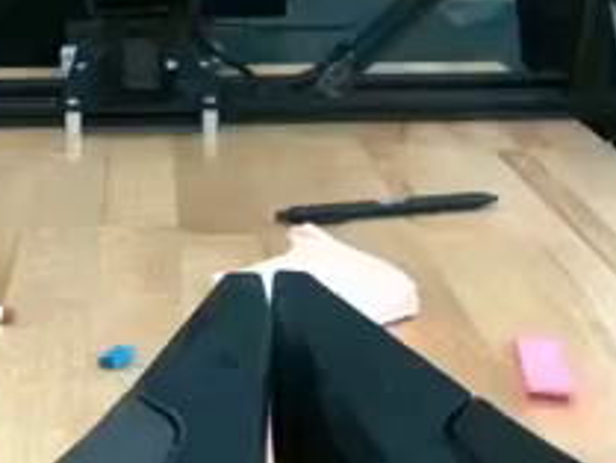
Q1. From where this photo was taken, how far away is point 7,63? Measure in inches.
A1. 41.6

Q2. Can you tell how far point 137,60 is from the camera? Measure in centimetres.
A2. 72.7

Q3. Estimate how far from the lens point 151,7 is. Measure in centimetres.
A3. 71.9

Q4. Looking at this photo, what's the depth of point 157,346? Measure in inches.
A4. 18.0

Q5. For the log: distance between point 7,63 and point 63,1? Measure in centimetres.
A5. 9.8

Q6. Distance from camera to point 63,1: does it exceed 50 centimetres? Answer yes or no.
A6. yes

